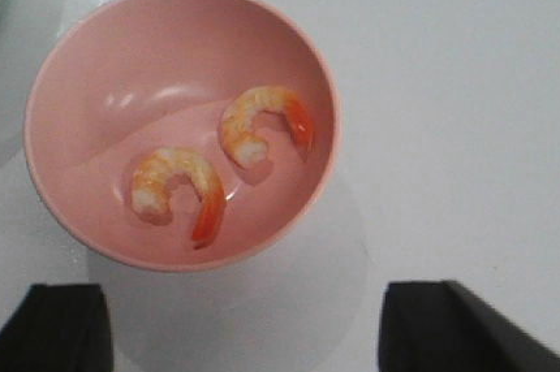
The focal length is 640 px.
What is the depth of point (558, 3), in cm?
36.5
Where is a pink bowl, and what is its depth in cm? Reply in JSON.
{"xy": [143, 76], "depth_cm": 32.1}
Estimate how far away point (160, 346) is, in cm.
29.7
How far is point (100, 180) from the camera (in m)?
0.310
